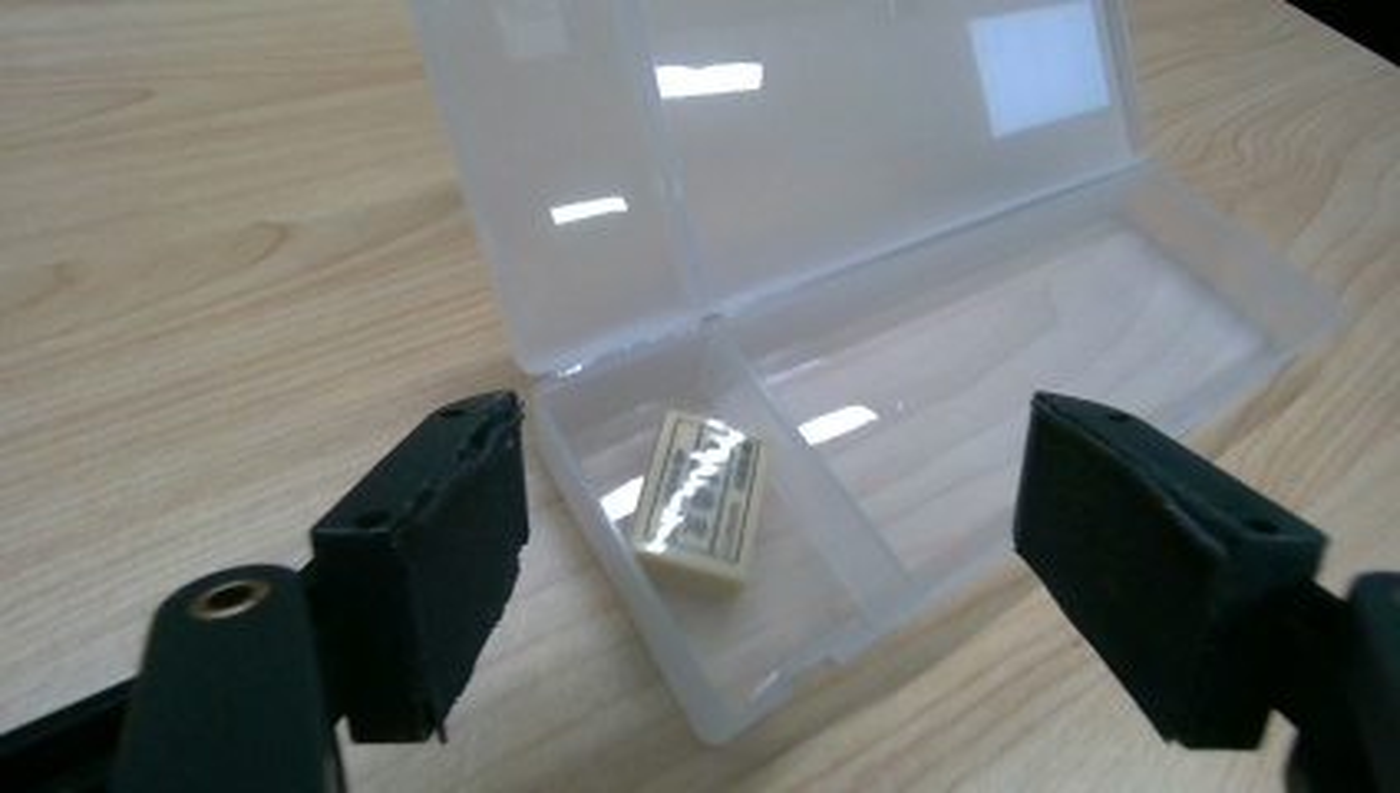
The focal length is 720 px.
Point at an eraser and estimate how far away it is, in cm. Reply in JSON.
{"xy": [701, 500], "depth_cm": 14.0}
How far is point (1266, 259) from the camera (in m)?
0.24
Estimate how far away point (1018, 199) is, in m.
0.20
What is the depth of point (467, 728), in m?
0.12
